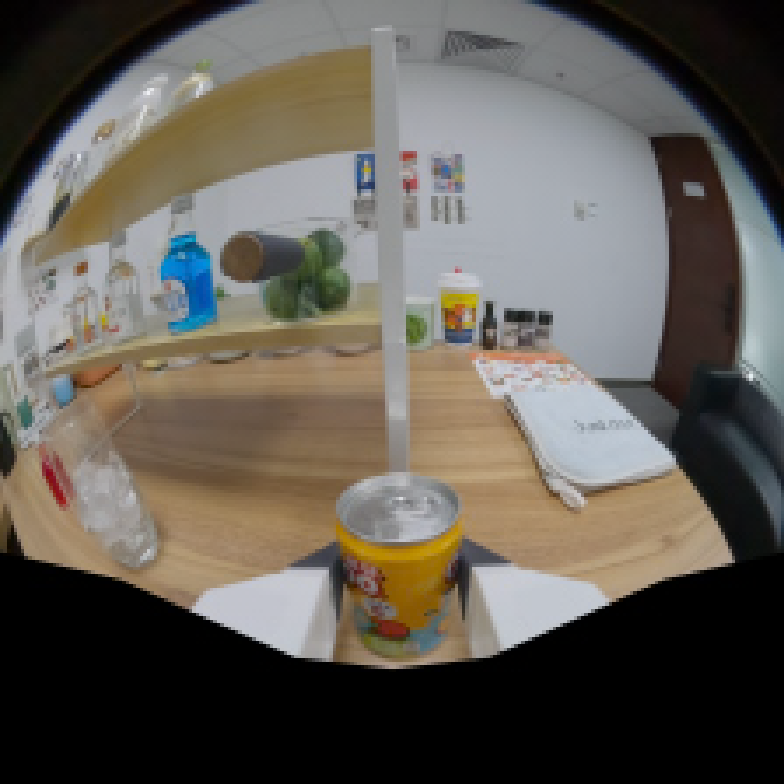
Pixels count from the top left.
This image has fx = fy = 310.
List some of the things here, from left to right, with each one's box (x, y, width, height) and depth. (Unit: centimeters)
wooden shelf: [46, 284, 336, 94]; 16.8 cm
blue liquid bottle: [161, 192, 56, 144]; 15.0 cm
green lime: [262, 273, 36, 49]; 14.5 cm
green lime: [298, 238, 24, 46]; 14.1 cm
green lime: [298, 284, 24, 34]; 14.8 cm
green lime: [308, 228, 38, 38]; 14.6 cm
green lime: [315, 266, 35, 46]; 15.4 cm
green lime: [406, 315, 21, 31]; 57.6 cm
small dark sauce bottle: [480, 301, 17, 49]; 58.4 cm
spice jar: [500, 308, 18, 42]; 58.0 cm
white zipper pouch: [504, 385, 172, 126]; 27.9 cm
spice jar: [518, 312, 18, 38]; 57.8 cm
spice jar: [536, 312, 17, 38]; 57.4 cm

